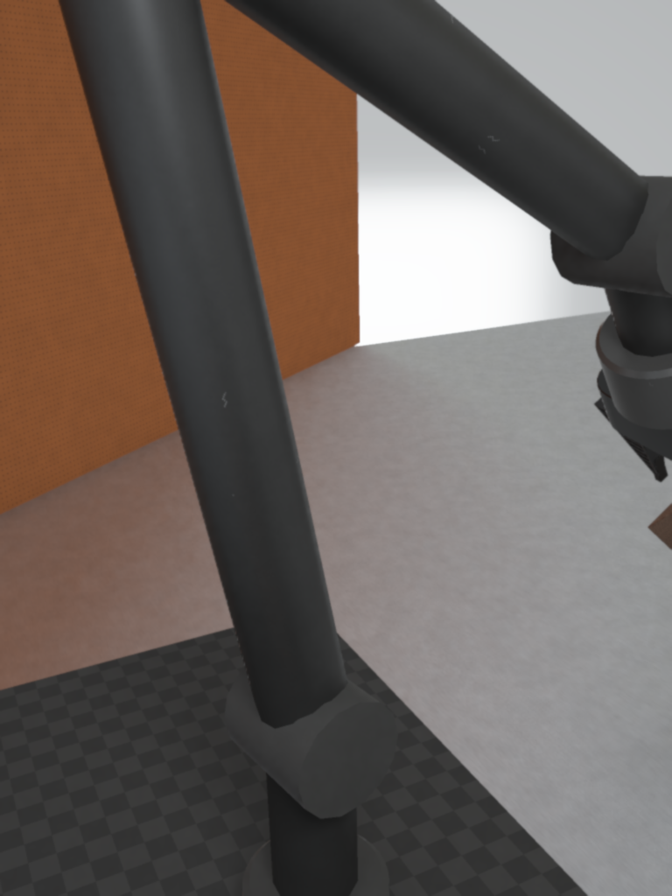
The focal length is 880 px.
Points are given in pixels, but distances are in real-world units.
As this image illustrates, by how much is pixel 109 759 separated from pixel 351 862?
0.230 m

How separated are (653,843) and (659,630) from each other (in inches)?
28.69

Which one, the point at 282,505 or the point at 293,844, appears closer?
the point at 282,505

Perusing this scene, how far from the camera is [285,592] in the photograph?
374 millimetres

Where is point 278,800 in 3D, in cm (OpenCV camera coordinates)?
(-2.8, 17.2, 43.0)

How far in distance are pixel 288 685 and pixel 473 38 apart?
0.284m

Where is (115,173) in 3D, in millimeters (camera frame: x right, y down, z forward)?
(-76, -94, 303)

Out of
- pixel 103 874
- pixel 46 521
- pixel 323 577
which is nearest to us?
pixel 323 577

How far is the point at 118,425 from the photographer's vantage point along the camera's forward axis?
3403mm

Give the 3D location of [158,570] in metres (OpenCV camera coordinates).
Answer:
(-0.509, 0.351, 2.534)

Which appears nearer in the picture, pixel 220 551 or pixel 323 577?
pixel 220 551

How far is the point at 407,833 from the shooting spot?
1.766ft

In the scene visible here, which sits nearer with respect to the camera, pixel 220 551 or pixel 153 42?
pixel 153 42

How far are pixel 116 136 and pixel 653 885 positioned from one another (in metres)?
1.529

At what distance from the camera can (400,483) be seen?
3115 mm

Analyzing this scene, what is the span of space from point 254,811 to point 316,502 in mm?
2411

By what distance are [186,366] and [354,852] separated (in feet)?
0.903

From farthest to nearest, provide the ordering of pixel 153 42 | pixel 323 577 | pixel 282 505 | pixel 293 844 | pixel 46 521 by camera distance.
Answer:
1. pixel 46 521
2. pixel 293 844
3. pixel 323 577
4. pixel 282 505
5. pixel 153 42

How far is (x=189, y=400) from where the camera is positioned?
0.336 metres

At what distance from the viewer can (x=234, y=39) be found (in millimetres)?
3719

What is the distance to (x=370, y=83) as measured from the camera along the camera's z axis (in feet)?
1.123

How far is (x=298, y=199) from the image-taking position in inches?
171.76

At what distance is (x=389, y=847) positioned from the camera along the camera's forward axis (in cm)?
52.8
